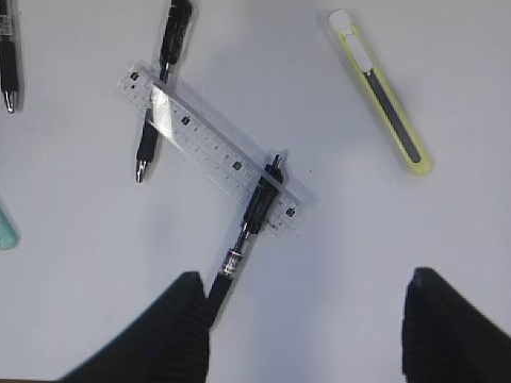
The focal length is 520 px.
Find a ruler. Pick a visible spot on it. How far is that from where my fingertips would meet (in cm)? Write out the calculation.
Where the fingertips would meet: at (301, 285), depth ≈ 12.1 cm
Ruler: at (190, 123), depth ≈ 37.1 cm
Ahead = object depth - fingertip depth = 37.1 - 12.1 = 25.0 cm
Right of the fingertips ≈ -8.1 cm
Down from the fingertips ≈ -6.2 cm
Total distance = sqrt(ahead^2 + right^2 + down^2) = sqrt(25.0^2 + (-8.1)^2 + (-6.2)^2) = 27.0 cm
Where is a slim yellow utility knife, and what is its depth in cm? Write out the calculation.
Location: (372, 78)
Opposite edges: (334, 12), (425, 173)
Span in pixels = sqrt((425 - 334)^2 + (173 - 12)^2) = 185 px
Real span ≈ 12.8 cm
Distance from the camera = focal length * real span / span in pixels = 520 * 12.8 / 185 = 36.0 cm
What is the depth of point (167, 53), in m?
0.376
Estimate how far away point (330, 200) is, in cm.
36.8
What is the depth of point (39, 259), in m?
0.392
